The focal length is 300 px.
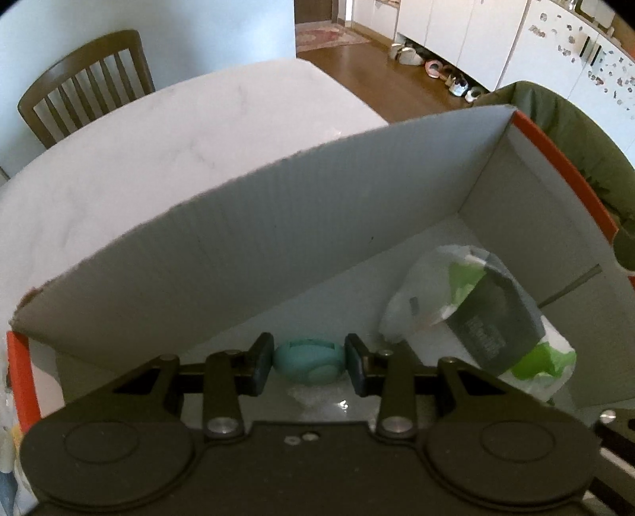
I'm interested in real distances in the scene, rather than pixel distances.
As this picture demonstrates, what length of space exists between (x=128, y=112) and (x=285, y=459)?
0.36m

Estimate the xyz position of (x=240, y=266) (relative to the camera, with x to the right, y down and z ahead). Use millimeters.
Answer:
(-29, -2, 115)

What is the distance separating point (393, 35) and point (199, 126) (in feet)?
7.11

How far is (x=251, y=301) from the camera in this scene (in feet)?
0.49

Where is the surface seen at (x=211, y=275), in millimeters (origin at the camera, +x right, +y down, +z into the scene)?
(-39, 1, 110)

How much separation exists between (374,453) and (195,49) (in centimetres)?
106.1

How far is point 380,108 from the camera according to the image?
1350mm

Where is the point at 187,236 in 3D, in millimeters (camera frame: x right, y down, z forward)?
(-38, -11, 85)

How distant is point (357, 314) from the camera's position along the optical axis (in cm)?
16.6

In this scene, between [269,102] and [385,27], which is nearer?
[269,102]

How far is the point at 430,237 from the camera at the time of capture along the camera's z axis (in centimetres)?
18.5

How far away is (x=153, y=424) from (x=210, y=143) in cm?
22.6

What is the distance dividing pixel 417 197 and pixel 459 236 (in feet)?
0.22

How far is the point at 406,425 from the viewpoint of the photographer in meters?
0.06

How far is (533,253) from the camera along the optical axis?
13.4 centimetres

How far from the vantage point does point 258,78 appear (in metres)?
0.26

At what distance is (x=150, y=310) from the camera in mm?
107

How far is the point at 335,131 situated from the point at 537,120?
37.4cm

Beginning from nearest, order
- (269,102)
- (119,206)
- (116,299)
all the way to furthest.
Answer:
(116,299)
(119,206)
(269,102)

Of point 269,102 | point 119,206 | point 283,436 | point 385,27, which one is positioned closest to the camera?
point 283,436

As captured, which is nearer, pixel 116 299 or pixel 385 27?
pixel 116 299

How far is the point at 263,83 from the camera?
254mm

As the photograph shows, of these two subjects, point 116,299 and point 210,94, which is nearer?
point 116,299
